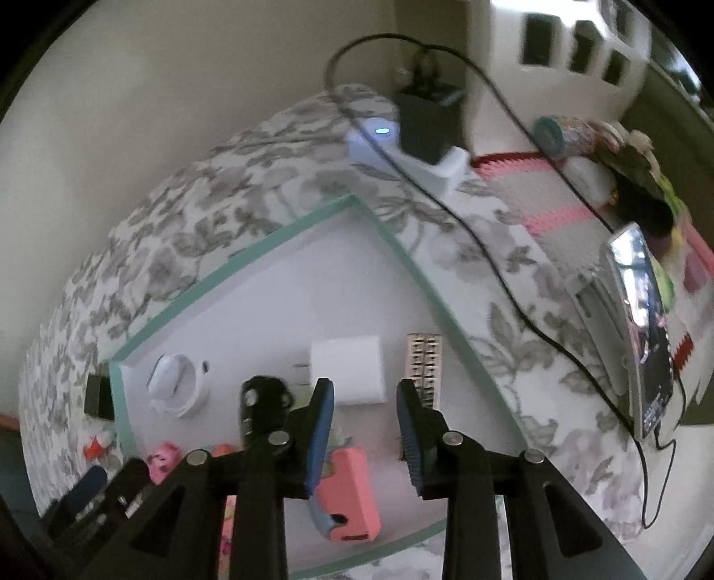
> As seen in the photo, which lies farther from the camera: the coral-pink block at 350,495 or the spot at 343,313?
The spot at 343,313
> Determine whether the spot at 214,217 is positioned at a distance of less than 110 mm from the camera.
No
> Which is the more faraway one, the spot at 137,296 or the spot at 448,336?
The spot at 137,296
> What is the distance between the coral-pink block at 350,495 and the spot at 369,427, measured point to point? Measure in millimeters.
About 49 mm
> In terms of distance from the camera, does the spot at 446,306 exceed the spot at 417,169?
No
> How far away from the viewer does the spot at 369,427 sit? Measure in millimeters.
About 169 mm
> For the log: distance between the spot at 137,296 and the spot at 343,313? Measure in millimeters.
About 252 mm
